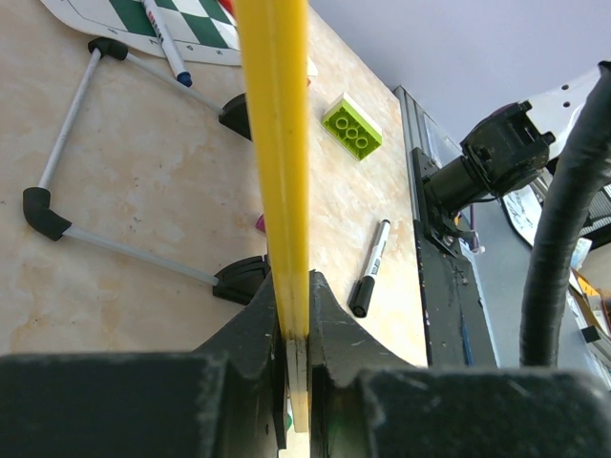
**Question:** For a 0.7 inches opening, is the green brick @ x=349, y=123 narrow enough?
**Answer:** no

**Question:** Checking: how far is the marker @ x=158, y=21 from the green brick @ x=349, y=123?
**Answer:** approx. 9 inches

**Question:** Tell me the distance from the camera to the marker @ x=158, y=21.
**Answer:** approx. 12 inches

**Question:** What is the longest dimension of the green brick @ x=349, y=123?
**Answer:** approx. 3 inches

